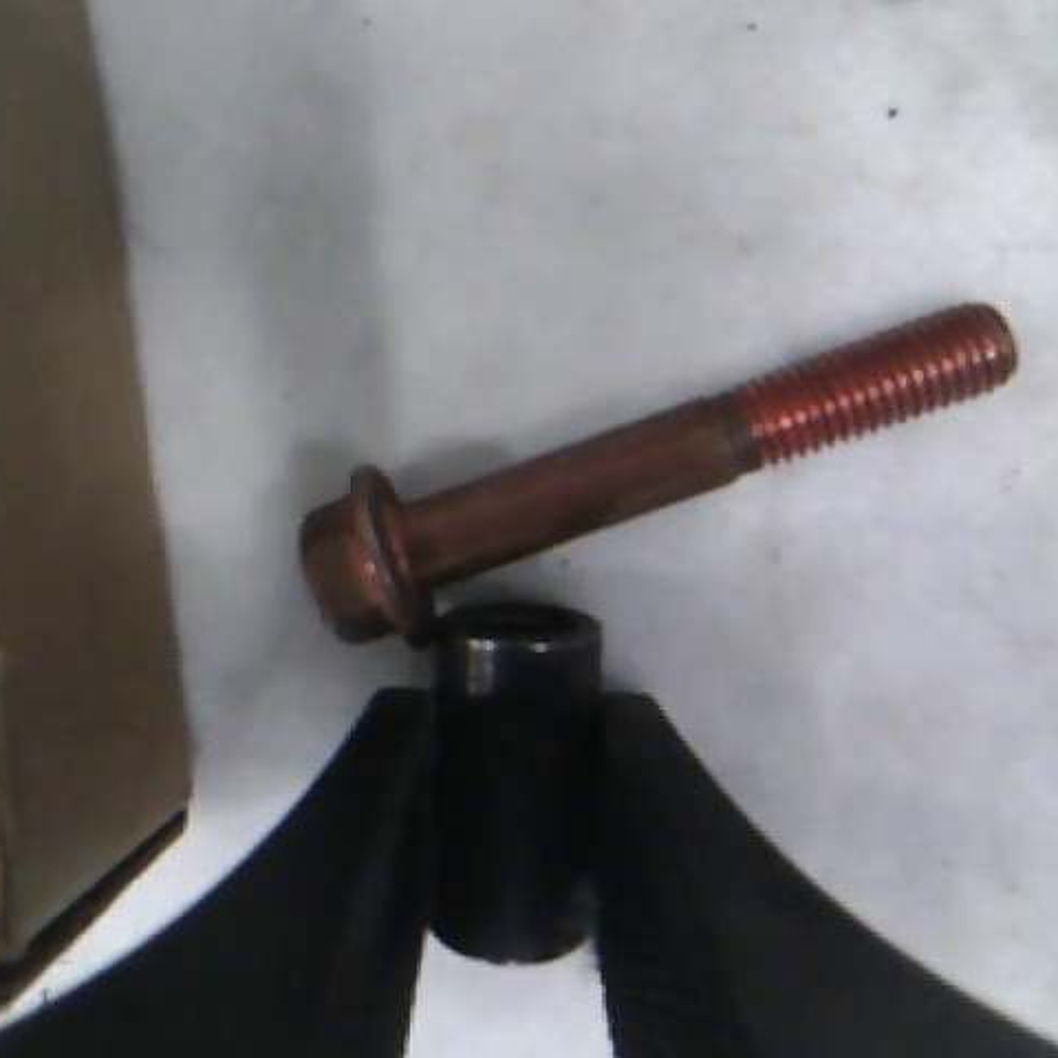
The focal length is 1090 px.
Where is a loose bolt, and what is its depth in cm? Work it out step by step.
Location: (655, 468)
Endpoints: (312, 590), (962, 304)
Apparent size = sqrt((962 - 312)^2 + (590 - 304)^2) = 710 px
Actual size: about 7.5 cm
Depth = focal length * actual size / apparent size = 1090 * 7.5 / 710 = 11.5 cm
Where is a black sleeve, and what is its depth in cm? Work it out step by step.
Location: (516, 772)
Endpoints: (516, 602), (516, 962)
Apparent size = 962 - 602 = 360 px
Actual size: about 3.6 cm
Depth = focal length * actual size / apparent size = 1090 * 3.6 / 360 = 10.9 cm
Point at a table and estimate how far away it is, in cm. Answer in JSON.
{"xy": [854, 772], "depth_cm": 12.2}
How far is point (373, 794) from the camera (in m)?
0.091
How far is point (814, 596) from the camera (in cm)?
12.1
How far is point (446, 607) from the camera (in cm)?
12.6
